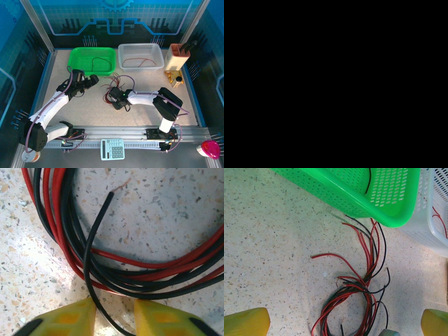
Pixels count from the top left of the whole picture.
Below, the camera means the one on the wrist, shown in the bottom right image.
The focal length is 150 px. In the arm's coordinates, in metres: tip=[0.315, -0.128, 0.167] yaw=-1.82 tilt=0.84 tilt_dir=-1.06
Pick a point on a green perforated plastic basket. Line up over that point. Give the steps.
Green perforated plastic basket: pixel (394, 217)
Going straight down, the gripper lands at: (275, 290)
Gap right in the picture ≈ 0.143 m
Gap up in the picture ≈ 0.109 m
Picture right, in the arm's axes = (cos(yaw), sin(yaw)) = (cos(-1.82), sin(-1.82)) = (-0.247, -0.969)
Picture up, in the arm's axes = (-sin(yaw), cos(yaw)) = (0.969, -0.247)
Move = gap right × picture right + gap up × picture up = 0.143 × (-0.247, -0.969) + 0.109 × (0.969, -0.247) = (0.070, -0.165) m
Goal = tip + move = (0.315, -0.128) + (0.070, -0.165) = (0.385, -0.293) m
Distance to move = √(0.070² + (-0.165)²) = 0.179 m
Already lined up (within 0.02 m)? 0.179 ≥ 0.02, so no
